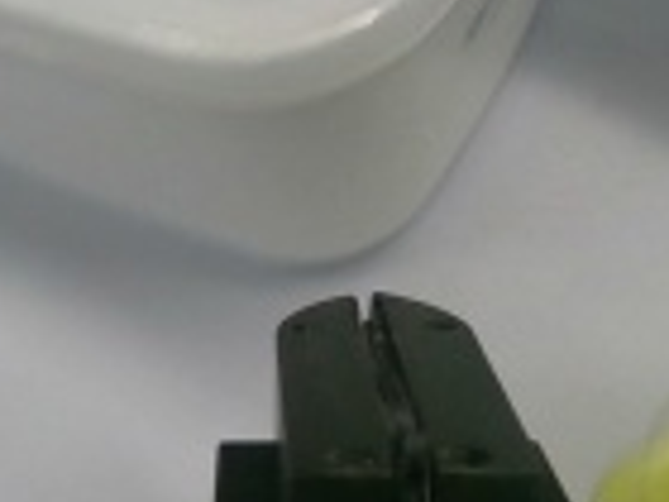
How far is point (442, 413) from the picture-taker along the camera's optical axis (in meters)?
0.09

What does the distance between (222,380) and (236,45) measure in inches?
2.70

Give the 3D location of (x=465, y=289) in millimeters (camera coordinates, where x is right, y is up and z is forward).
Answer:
(24, -7, 190)

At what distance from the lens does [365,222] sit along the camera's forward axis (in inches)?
7.36

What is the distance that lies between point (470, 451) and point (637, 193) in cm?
12.7

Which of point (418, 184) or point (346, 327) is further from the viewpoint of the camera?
point (418, 184)

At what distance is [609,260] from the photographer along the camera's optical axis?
0.624 feet

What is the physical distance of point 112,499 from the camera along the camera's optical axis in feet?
0.58

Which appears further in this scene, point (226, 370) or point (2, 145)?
point (2, 145)

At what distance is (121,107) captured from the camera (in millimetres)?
163

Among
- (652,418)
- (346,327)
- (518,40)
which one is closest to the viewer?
(346,327)

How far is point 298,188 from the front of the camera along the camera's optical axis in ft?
0.57

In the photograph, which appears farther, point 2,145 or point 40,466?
point 2,145

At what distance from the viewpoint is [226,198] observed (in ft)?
0.59

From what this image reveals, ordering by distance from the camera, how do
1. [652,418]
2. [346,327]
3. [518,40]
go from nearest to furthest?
1. [346,327]
2. [652,418]
3. [518,40]

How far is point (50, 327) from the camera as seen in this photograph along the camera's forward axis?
19.5cm

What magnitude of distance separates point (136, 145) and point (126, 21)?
3.4cm

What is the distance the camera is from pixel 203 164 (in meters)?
0.17

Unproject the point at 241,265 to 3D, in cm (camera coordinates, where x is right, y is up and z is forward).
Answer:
(-1.8, -0.3, 19.8)

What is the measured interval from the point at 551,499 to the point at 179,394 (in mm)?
114

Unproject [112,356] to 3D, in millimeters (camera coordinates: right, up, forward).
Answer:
(-41, -20, 191)

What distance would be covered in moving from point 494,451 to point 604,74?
147mm

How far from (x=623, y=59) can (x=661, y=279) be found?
0.05 metres
